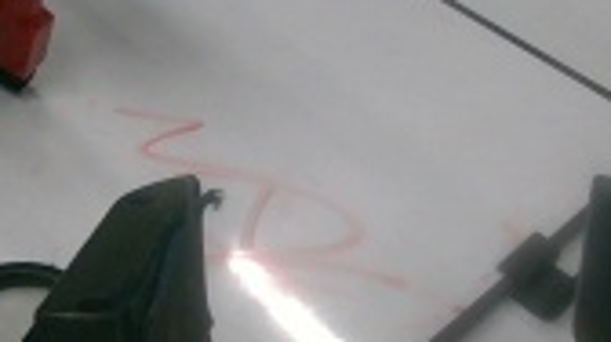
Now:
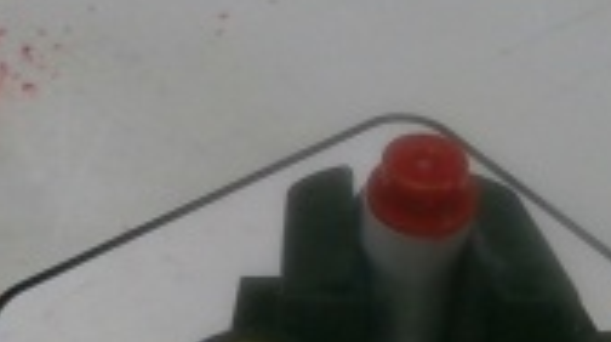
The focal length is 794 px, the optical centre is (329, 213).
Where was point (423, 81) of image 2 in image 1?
out of view
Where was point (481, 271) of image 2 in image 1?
on the gripper
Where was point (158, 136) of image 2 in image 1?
out of view
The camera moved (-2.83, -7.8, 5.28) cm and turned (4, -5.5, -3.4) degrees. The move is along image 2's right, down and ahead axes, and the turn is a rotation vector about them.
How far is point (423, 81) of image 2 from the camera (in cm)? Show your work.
Same point in image 1: out of view, so can't triangulate
Estimated depth: about 29.5 cm
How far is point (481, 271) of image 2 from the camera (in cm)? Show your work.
Same point in image 1: it moves with the camera, so can't triangulate
Estimated depth: about 8.3 cm
